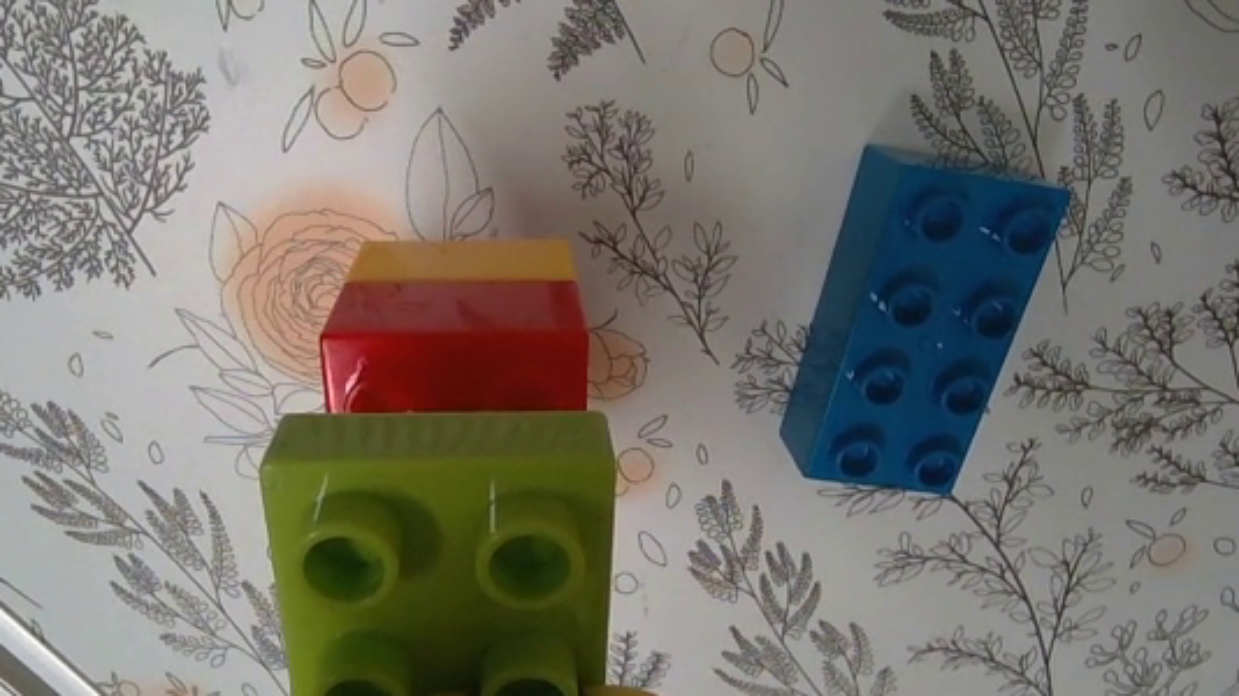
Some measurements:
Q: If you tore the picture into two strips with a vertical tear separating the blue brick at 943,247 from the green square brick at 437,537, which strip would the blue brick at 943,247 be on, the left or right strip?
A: right
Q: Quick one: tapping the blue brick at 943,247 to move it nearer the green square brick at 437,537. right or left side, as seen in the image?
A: right
